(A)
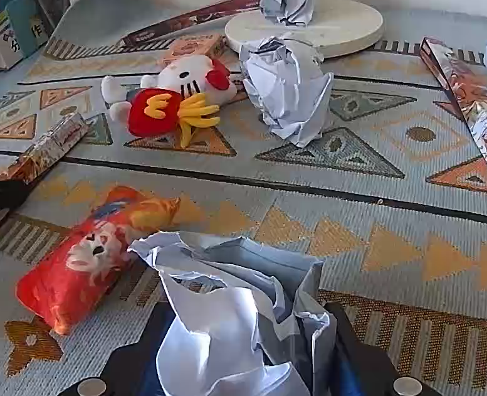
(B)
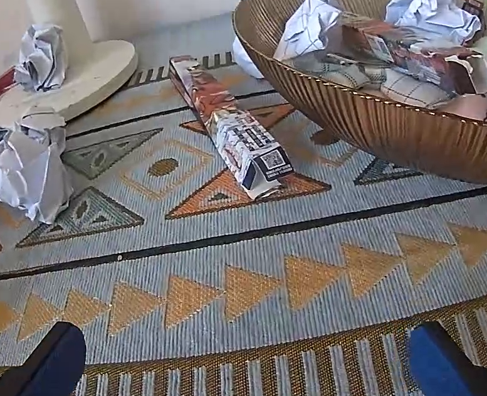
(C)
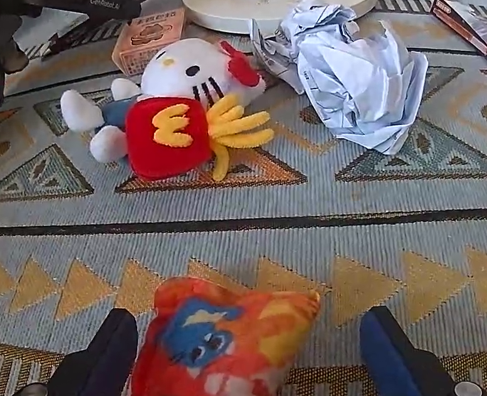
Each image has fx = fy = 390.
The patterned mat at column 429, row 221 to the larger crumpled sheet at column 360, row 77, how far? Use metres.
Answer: 0.063
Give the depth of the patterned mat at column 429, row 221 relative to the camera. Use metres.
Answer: 0.142
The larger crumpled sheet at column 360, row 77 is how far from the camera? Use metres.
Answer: 0.135
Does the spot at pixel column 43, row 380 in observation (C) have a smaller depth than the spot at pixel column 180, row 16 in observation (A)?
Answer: yes
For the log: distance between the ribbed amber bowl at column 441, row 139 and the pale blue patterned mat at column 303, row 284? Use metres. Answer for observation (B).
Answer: 0.082
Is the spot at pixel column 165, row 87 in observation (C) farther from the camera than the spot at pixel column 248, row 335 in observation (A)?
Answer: yes
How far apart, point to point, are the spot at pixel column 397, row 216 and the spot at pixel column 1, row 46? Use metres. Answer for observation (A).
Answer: 0.604
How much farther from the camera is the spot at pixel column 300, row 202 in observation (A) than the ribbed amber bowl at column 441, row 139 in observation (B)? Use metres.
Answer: 0.079
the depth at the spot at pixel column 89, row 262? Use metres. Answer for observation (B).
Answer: 0.188
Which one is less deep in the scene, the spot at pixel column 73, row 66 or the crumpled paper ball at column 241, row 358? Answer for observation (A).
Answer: crumpled paper ball at column 241, row 358
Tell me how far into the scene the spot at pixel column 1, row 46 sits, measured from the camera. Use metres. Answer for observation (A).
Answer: 0.488
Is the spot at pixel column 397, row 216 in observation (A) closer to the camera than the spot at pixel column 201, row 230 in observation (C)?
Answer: no
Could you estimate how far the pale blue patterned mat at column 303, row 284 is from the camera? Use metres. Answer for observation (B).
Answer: 0.160
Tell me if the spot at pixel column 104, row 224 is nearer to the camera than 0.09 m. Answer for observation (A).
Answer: no
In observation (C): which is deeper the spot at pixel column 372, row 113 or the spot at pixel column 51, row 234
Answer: spot at pixel column 51, row 234
